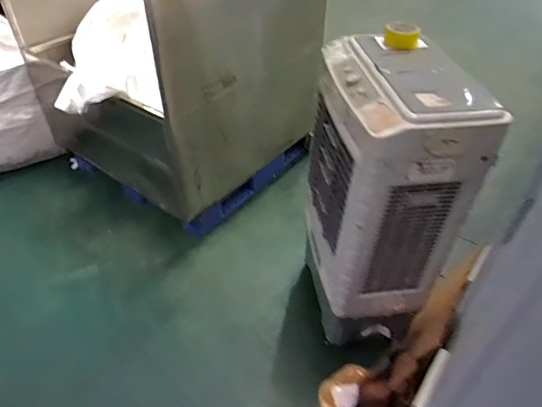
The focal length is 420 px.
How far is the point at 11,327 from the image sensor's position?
5.671ft

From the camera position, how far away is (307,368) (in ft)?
5.489

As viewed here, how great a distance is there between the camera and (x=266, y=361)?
1683mm

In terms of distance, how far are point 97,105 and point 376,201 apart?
53.00 inches

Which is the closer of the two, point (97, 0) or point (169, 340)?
point (169, 340)

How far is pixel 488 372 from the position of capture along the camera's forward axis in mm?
732

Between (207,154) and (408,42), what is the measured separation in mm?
1141

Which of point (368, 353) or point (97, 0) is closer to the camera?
point (368, 353)

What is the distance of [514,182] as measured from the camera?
1.195 meters

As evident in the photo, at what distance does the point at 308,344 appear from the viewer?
1714mm

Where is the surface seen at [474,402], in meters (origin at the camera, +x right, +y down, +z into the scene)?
(0.363, 0.354, 0.752)

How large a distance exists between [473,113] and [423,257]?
22.54 inches

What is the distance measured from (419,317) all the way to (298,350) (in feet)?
1.616

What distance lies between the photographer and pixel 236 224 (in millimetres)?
2358

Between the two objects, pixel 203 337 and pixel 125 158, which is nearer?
pixel 203 337

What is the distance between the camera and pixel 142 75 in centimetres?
183.0

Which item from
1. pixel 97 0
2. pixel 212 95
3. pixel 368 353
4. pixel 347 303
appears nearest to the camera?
pixel 347 303

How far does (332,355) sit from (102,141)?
4.874 feet

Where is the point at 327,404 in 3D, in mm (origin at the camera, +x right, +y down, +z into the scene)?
(182, 652, 1368)

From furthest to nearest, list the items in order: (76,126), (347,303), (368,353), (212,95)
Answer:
(76,126) → (212,95) → (368,353) → (347,303)

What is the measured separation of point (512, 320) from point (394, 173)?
506 millimetres

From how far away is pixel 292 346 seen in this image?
1712 millimetres

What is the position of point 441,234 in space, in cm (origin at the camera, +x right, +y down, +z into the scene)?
(56.0, 10.3, 138.5)
